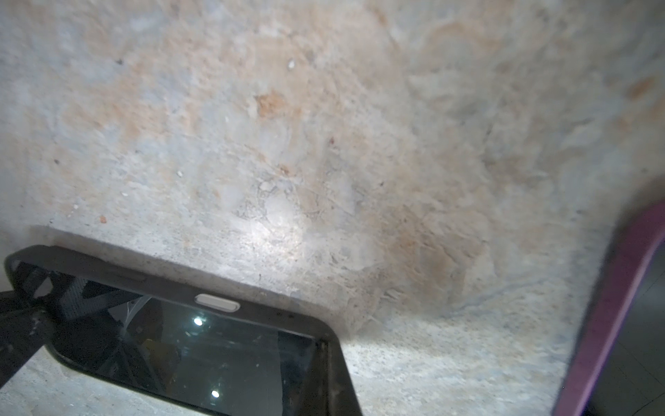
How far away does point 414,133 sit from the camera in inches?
2.61

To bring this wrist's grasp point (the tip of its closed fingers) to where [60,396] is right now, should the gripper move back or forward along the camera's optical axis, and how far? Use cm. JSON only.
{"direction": "forward", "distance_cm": 7.7}

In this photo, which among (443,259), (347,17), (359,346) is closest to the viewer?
(347,17)

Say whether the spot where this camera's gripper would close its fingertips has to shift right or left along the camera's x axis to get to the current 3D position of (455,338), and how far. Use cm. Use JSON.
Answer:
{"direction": "right", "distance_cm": 5.5}

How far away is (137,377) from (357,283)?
13.2 cm

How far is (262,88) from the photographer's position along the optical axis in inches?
2.69

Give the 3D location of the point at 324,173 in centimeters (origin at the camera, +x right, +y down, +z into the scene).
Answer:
(0.1, -1.5, 7.5)

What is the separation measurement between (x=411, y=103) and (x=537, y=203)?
1.83 inches

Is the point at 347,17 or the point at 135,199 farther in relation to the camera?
the point at 135,199

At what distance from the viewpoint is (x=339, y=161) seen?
7.3cm

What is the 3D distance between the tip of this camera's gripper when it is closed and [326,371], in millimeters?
19

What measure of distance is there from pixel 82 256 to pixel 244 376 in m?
0.091

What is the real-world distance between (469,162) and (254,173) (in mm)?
66

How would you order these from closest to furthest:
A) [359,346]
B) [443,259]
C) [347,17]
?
[347,17]
[443,259]
[359,346]

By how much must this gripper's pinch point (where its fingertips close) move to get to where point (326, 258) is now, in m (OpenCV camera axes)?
(0.003, -0.038, -0.007)

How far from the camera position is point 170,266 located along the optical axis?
102 millimetres

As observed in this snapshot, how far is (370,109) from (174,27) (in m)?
0.059

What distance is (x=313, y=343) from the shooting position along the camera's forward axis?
0.096 meters

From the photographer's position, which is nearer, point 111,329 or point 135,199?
point 135,199

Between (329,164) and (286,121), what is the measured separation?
18 mm

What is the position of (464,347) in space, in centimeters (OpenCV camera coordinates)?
(5.8, 4.6, 9.3)

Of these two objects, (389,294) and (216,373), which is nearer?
(389,294)

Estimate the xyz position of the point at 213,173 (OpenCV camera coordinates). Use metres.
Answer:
(-0.037, -0.017, 0.082)

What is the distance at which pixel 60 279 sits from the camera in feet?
0.346

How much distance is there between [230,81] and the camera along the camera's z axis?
69mm

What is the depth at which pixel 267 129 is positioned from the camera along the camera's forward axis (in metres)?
0.073

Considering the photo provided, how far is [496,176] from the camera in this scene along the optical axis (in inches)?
2.64
